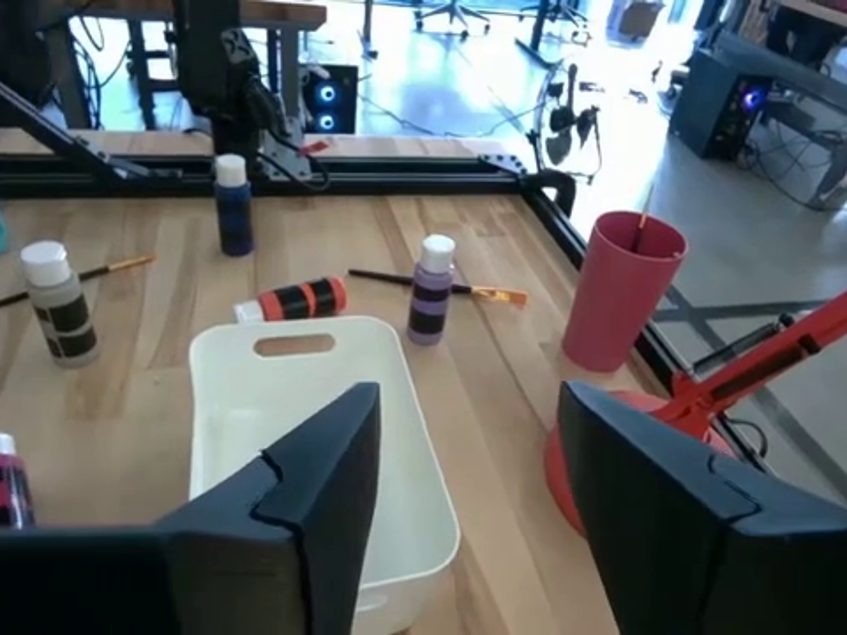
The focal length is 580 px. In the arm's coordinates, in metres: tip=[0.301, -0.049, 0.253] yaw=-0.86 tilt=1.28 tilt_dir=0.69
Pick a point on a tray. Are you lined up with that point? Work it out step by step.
Tray: at (396, 441)
Where the gripper would land if lowered vertically: below the picture
Gap right in the picture ≈ -0.014 m
Gap up in the picture ≈ 0.183 m
Picture right, in the arm's axes = (cos(yaw), sin(yaw)) = (cos(-0.86), sin(-0.86)) = (0.652, -0.758)
Picture up, in the arm's axes = (-sin(yaw), cos(yaw)) = (0.758, 0.652)
Move = gap right * picture right + gap up * picture up = -0.014 * (0.652, -0.758) + 0.183 * (0.758, 0.652) = (0.130, 0.130) m
New position = tip + move = (0.301, -0.049) + (0.130, 0.130) = (0.431, 0.081) m
Distance to move = sqrt(0.130^2 + 0.130^2) = 0.184 m
Lined up (within 0.02 m)? 0.184 >= 0.02, so no
